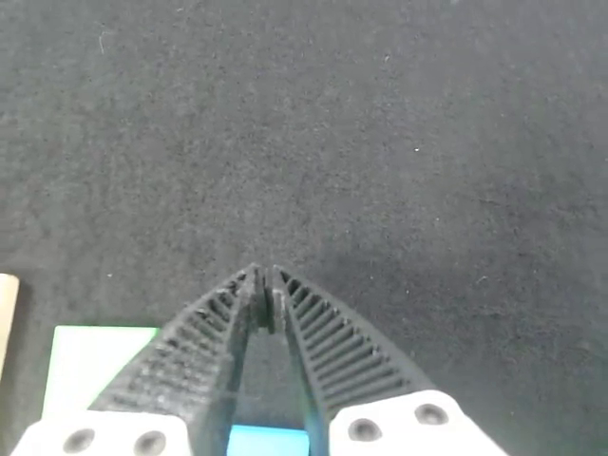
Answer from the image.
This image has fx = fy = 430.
pixel (338, 435) depth - 3in
farther from viewpoint pixel (161, 429) vs pixel (134, 171) - Pixel (134, 171)
depth to pixel (148, 390) - 3in
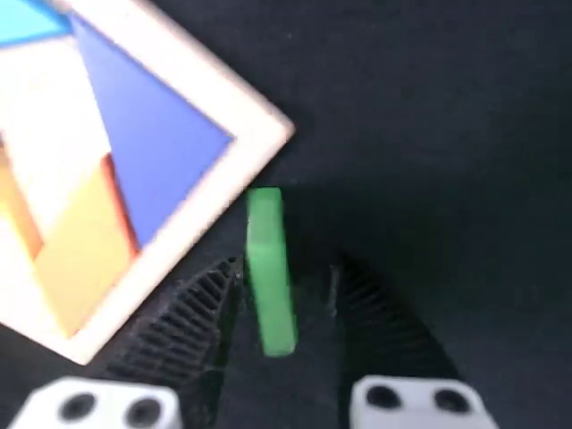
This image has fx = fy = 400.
pixel (297, 206) depth - 5in
farther from viewpoint pixel (492, 411) vs pixel (516, 198) - Pixel (492, 411)
depth to pixel (167, 345) - 4in
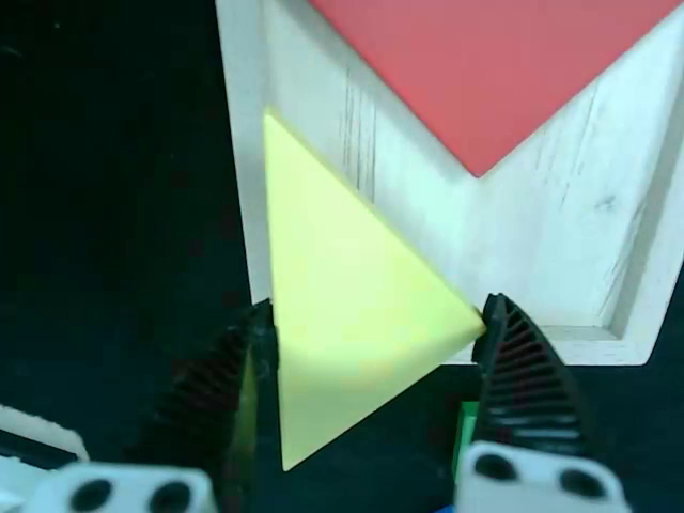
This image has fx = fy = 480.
pixel (668, 58) depth - 5in
depth to pixel (37, 342) - 6in
